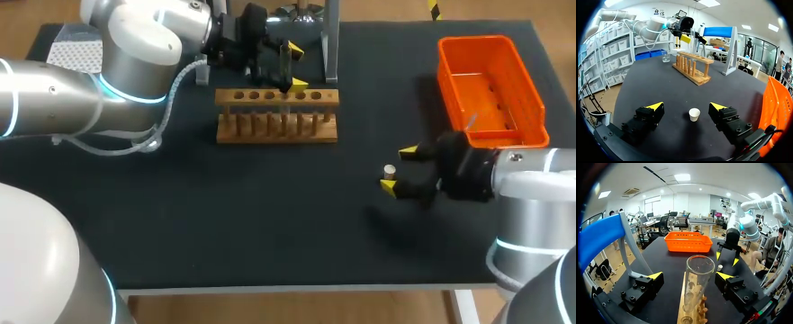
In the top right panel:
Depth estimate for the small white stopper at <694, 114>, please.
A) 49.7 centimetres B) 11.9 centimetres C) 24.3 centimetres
B
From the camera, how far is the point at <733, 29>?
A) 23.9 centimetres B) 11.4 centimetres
A
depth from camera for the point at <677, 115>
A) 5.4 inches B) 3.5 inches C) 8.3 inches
A
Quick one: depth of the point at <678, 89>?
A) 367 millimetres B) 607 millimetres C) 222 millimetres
C
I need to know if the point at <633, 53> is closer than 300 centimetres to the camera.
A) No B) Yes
B
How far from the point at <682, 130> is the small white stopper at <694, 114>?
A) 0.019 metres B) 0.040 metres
B
